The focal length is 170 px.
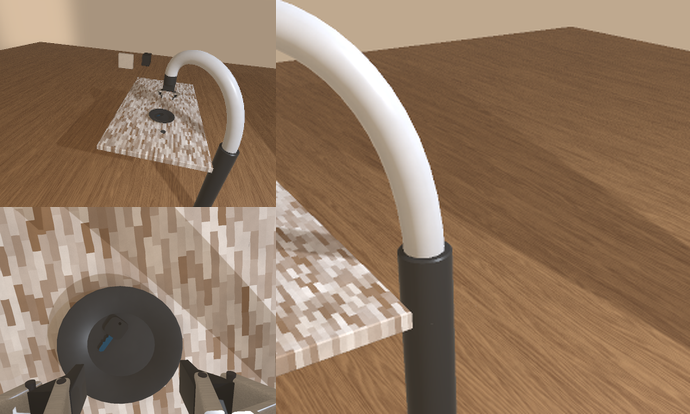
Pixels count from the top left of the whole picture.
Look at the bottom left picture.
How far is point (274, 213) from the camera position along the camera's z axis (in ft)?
0.707

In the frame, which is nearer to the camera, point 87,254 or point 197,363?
point 87,254

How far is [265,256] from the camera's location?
0.739 ft

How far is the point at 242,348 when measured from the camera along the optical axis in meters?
0.250

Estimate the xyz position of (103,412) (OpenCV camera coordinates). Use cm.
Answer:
(-5.1, 15.0, 25.8)

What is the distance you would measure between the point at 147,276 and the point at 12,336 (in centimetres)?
19.1

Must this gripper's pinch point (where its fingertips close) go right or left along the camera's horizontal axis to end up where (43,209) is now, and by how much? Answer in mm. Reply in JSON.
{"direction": "left", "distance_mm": 105}

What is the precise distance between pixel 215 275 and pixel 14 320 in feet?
0.869

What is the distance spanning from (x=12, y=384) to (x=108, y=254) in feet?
0.717

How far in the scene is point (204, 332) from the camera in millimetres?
242

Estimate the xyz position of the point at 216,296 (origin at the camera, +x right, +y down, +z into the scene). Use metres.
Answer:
(0.104, -0.018, 0.232)

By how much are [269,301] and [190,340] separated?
4.67 inches

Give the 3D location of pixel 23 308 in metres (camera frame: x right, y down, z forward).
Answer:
(-0.144, -0.002, 0.221)

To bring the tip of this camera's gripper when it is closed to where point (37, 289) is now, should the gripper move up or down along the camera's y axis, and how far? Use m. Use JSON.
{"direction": "up", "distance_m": 0.070}

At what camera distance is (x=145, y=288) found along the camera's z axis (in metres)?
0.225

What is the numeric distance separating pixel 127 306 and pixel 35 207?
0.154 metres

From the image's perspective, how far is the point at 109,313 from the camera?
0.224 metres

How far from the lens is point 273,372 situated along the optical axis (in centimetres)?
26.1

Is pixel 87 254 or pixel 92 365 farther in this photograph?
pixel 92 365

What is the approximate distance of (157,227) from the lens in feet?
0.691

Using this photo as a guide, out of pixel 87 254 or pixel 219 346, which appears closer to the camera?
pixel 87 254

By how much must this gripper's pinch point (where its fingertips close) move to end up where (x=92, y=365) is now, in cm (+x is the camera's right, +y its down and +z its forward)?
(-5.9, 3.0, 12.3)

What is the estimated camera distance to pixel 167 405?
0.858ft

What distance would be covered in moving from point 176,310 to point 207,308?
0.135 feet

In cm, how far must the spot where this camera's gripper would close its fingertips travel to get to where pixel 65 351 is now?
14.0
